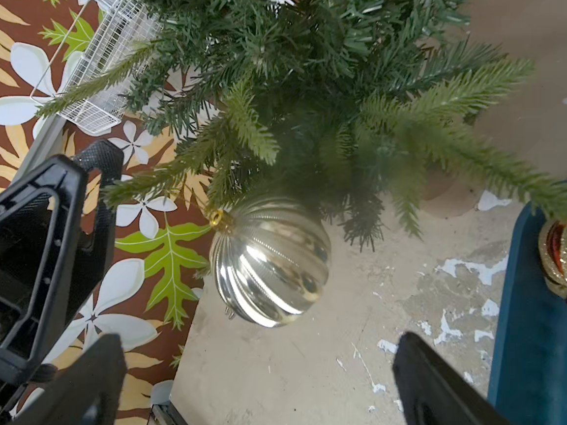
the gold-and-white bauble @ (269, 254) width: 6.8 cm.
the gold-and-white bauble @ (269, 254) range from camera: 17.6 cm.
